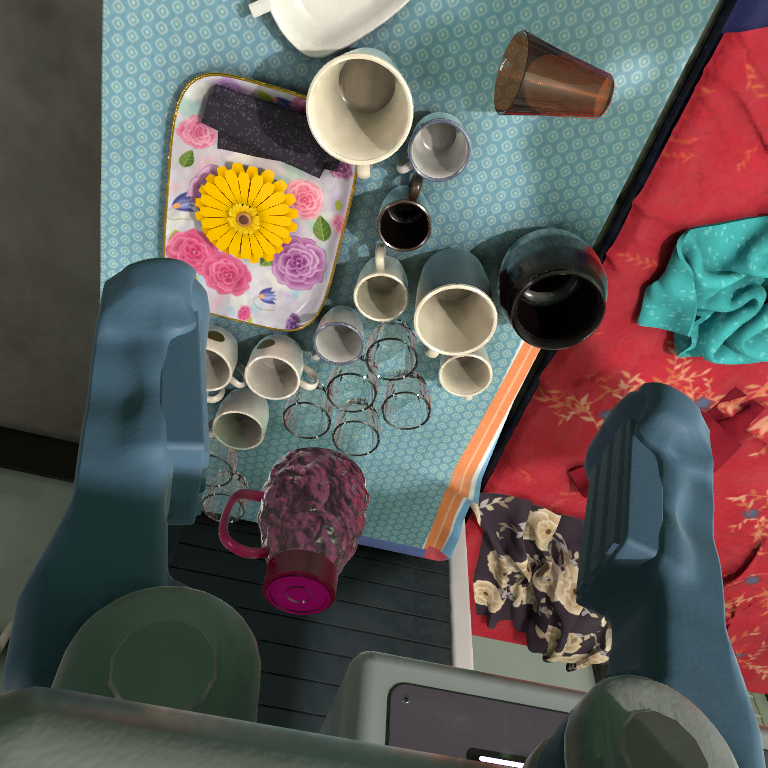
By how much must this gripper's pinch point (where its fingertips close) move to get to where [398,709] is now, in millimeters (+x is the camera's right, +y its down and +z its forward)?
(1, 138, 158)

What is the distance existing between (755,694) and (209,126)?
6.127ft

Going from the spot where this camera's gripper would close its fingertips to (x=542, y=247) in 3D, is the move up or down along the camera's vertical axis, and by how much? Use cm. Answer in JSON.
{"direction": "up", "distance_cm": 12.5}

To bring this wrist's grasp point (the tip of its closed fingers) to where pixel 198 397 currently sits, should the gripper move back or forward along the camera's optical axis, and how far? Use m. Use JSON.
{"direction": "back", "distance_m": 0.032}

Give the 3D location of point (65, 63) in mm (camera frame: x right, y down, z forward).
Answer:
(-565, -569, 1197)

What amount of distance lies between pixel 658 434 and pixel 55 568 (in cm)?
8.9

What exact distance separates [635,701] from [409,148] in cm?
56.8

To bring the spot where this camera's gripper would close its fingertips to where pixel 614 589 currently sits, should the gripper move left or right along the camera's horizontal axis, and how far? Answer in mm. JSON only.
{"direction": "right", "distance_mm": 28}

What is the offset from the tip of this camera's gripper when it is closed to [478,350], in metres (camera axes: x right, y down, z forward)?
(0.096, -0.033, 0.601)

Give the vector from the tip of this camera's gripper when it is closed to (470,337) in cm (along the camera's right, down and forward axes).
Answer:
(8.2, -4.4, 55.7)

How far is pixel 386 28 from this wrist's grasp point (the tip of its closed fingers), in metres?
0.549

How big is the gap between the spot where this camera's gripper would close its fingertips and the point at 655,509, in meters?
0.047

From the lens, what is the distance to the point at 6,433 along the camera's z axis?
173.2 cm

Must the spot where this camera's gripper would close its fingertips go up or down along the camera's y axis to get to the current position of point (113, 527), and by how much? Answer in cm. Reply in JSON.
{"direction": "down", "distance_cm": 1.8}

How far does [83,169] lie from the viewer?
131.4 centimetres

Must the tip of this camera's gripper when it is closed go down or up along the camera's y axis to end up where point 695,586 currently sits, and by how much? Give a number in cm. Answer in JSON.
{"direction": "down", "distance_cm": 2.9}

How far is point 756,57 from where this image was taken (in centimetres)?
76.7

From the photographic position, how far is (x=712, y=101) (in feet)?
2.620

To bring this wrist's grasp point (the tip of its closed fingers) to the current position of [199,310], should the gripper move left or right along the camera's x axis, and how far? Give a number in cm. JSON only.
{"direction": "left", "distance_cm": 3.4}

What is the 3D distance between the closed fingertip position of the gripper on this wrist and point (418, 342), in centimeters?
65.8
